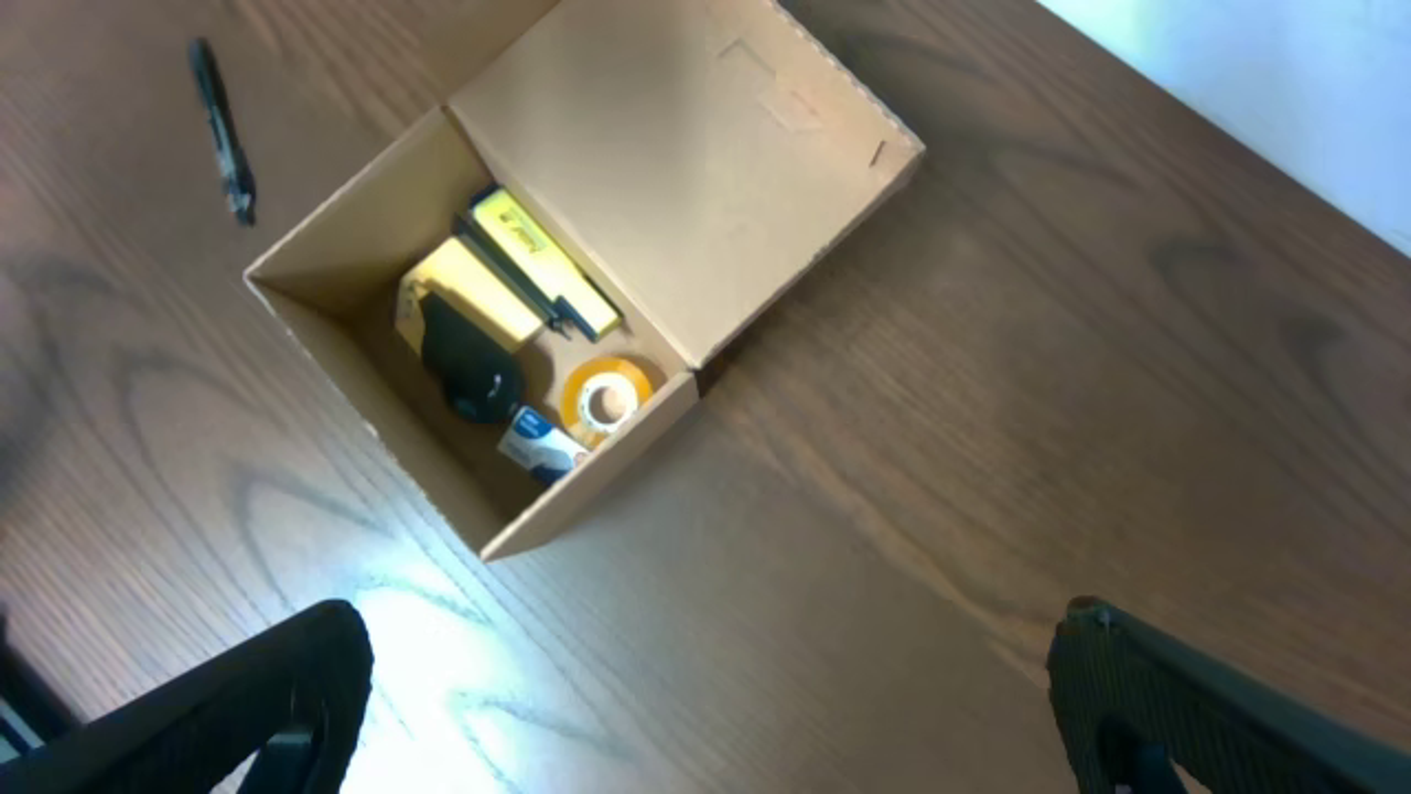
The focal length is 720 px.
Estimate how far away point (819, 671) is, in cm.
41.4
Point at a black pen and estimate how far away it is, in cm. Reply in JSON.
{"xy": [237, 177], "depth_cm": 46.4}
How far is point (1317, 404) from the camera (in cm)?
42.7
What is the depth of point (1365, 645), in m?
0.406
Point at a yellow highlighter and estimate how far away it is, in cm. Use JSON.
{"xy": [501, 217], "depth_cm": 42.0}
